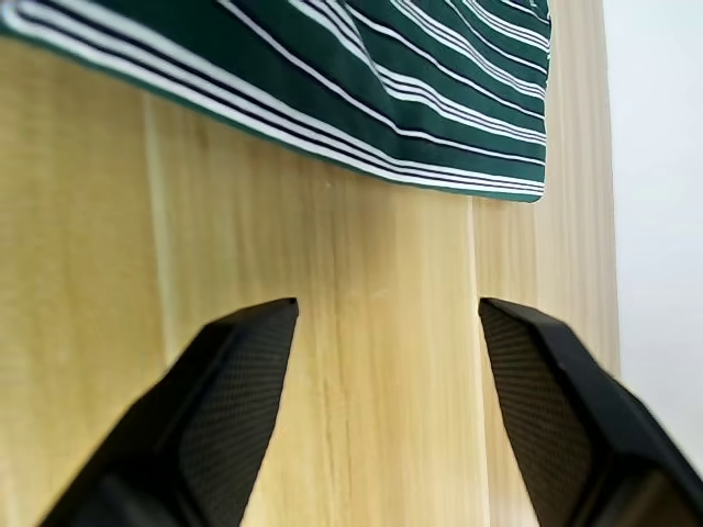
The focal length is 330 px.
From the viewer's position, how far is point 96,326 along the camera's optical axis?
0.104 m

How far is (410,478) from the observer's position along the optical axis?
0.189 m

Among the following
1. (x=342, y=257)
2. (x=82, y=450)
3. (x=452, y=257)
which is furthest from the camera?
(x=452, y=257)

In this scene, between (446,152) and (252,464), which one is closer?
(252,464)

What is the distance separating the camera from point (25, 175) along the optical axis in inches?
3.67

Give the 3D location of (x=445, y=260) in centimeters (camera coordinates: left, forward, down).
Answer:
(-5.3, 20.5, -1.3)

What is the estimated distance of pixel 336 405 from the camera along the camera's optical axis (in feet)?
0.504

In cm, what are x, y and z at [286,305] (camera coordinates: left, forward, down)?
(2.0, 9.1, 0.7)

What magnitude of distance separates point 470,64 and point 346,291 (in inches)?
6.45

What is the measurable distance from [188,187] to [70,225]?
35mm

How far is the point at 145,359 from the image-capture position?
0.111 m

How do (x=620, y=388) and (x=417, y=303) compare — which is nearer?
(x=620, y=388)

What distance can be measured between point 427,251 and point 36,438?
179 millimetres

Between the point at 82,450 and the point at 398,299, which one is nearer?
the point at 82,450

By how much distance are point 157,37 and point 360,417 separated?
167mm

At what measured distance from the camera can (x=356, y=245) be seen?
0.160m

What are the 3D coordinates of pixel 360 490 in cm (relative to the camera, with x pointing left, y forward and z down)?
(-0.1, 16.4, 10.2)

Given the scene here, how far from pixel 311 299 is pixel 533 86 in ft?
0.816

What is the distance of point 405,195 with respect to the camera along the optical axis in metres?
0.181

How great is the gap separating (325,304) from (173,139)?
83 millimetres

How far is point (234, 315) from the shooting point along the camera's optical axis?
7.9cm

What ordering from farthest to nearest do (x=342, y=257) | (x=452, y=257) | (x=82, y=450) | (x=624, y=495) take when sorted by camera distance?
(x=452, y=257) → (x=342, y=257) → (x=82, y=450) → (x=624, y=495)

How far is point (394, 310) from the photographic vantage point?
0.179 meters
